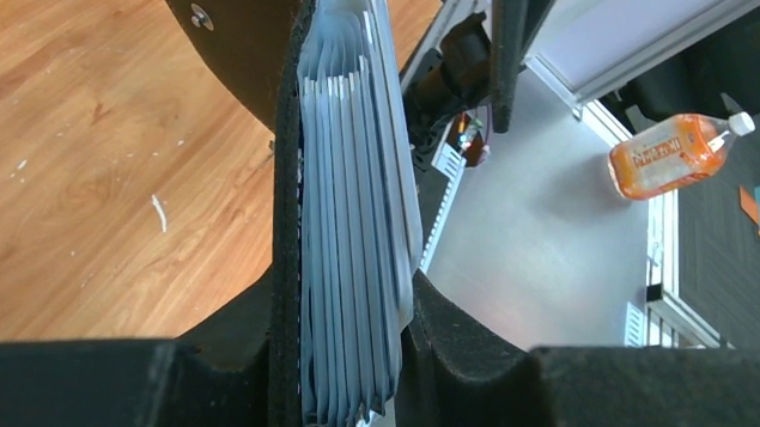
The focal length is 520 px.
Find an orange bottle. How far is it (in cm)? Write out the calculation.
Pixel: (672, 156)
Edge pixels: (670, 117), (694, 182)
Apparent size = √((694 - 670)² + (182 - 117)²) = 69 px
Physical size ≈ 10.6 cm
Distance = focal length · physical size / apparent size = 520 · 10.6 / 69 = 79.9 cm
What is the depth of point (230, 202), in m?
0.473
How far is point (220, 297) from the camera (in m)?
0.435
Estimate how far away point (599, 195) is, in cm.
83.3
